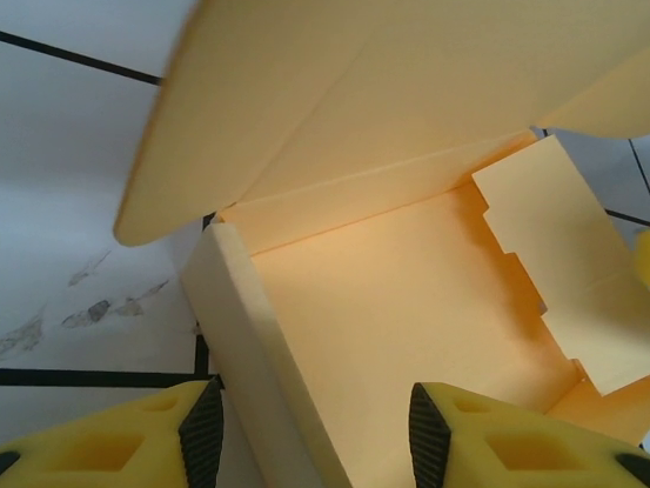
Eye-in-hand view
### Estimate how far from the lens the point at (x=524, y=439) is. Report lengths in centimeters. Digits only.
7

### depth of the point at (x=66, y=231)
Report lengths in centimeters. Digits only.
13

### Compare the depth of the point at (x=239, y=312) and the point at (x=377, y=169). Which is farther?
point at (x=377, y=169)

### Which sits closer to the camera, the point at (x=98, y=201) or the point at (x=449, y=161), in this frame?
point at (x=98, y=201)

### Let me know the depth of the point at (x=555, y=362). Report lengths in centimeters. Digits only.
20

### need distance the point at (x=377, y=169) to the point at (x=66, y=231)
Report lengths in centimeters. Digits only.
9

